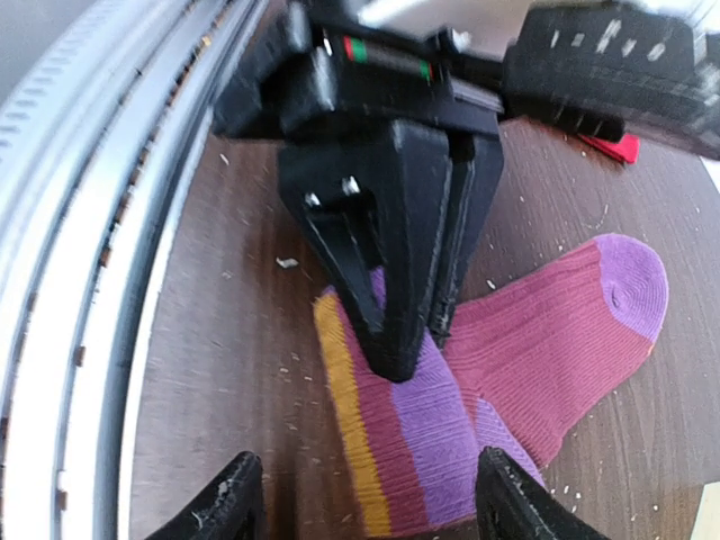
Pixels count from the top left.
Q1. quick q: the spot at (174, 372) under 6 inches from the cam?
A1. Yes

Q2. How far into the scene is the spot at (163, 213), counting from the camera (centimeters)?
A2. 15.7 centimeters

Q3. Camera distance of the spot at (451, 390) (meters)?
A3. 0.118 meters

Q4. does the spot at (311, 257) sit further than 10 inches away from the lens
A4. No

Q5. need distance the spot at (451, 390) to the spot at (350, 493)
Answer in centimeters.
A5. 5.5 centimeters

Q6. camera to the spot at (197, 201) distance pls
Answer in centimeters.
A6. 16.1 centimeters

